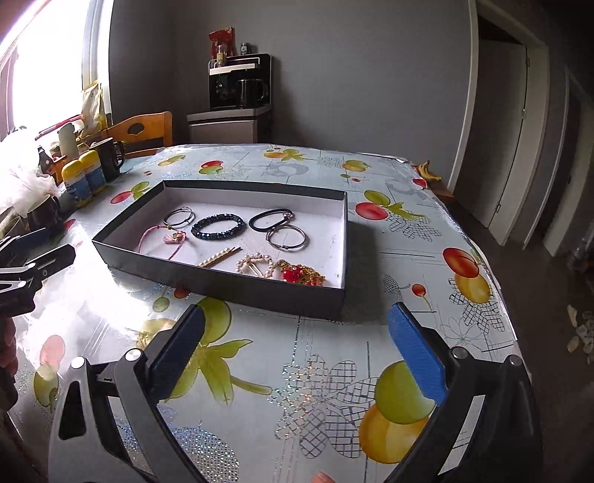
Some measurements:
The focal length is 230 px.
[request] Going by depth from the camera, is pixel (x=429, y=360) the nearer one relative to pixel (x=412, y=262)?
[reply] Yes.
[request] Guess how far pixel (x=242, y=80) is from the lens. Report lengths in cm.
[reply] 102.4 cm.
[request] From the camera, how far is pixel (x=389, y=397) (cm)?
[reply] 12.8 cm.
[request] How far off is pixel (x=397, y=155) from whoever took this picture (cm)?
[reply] 129.8 cm.
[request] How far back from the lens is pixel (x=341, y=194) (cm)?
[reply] 28.9 cm.
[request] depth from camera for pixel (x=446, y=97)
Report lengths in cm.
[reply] 97.8 cm.
